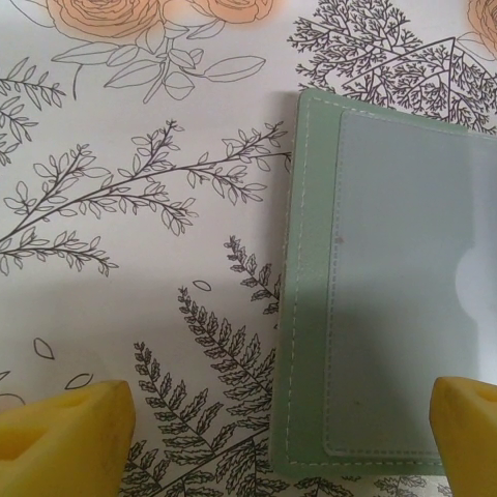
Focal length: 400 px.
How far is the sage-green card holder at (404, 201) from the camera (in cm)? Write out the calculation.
Physical size ≈ 10.5 cm
Opposite edges: (418, 474), (445, 125)
Size in the image = sqrt((445 - 418)^2 + (474 - 125)^2) = 350 px
Distance = focal length * physical size / size in the image = 400 * 10.5 / 350 = 12.0 cm
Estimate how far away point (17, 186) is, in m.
0.110
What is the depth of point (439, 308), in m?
0.116
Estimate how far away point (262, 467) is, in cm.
10.3
